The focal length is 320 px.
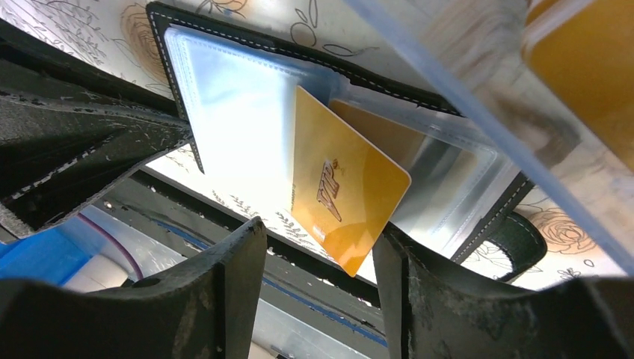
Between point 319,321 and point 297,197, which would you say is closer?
point 297,197

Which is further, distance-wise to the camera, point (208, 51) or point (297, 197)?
point (297, 197)

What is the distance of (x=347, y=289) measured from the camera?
0.247m

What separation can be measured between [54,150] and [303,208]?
10.5 centimetres

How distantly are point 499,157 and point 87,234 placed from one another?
0.642 m

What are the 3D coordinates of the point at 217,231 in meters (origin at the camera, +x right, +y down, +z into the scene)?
(-0.088, 0.041, 0.275)

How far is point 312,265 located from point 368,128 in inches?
6.22

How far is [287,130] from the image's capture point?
0.138 meters

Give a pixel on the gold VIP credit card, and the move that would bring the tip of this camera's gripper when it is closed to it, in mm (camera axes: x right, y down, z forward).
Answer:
(339, 194), offset (9, -14, -17)

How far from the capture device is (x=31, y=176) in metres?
0.118

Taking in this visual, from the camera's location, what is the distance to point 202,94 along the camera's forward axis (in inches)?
5.49

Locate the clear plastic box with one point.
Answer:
(478,97)

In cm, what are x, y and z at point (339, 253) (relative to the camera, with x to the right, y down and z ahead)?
(0.9, 3.4, 15.5)

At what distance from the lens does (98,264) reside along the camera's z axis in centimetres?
62.4

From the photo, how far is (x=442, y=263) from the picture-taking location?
0.091m

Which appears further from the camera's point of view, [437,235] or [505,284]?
[437,235]

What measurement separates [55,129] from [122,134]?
0.023 meters

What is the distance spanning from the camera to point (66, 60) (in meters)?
0.127

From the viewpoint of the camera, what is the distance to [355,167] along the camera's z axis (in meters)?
0.118
